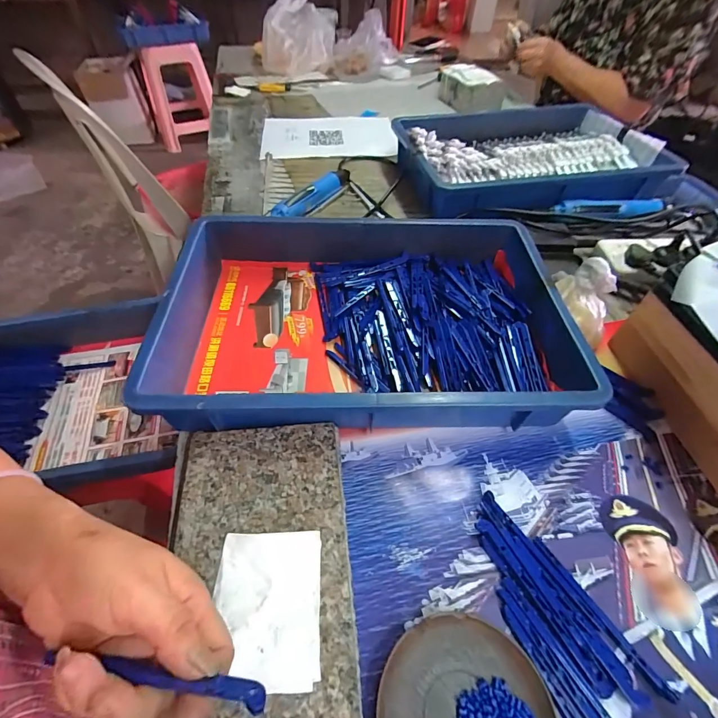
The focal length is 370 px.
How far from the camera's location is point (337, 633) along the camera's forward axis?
258 mm

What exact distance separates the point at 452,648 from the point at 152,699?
7.67 inches

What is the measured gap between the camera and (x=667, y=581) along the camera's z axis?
12.05 inches

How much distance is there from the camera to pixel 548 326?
41.8cm

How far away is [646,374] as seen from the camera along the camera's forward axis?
1.443 ft

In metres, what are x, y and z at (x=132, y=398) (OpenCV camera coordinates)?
(-0.188, 0.033, 0.306)

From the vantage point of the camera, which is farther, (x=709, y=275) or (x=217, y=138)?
(x=217, y=138)

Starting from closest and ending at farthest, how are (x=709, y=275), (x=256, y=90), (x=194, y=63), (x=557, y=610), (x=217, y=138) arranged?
(x=557, y=610) → (x=709, y=275) → (x=217, y=138) → (x=256, y=90) → (x=194, y=63)

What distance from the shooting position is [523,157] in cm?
68.9

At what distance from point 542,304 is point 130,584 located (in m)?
0.449

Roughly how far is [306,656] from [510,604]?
6.37 inches

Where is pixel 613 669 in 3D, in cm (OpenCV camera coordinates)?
(18.1, 22.1, 26.2)

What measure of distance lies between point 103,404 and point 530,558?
0.616 m

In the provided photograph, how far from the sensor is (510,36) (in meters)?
0.943

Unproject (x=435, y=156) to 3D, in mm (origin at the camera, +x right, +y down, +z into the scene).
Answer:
(138, -365, 666)

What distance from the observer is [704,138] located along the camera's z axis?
106.4 cm

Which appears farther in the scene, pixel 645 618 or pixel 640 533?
pixel 640 533

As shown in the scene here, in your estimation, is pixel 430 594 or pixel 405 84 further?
pixel 405 84

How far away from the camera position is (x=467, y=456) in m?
0.371

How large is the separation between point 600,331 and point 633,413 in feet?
0.325

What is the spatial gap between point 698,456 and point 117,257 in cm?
194.1

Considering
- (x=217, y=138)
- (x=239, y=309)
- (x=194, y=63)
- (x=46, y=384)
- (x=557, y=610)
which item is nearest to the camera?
(x=557, y=610)

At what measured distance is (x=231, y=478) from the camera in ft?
1.061
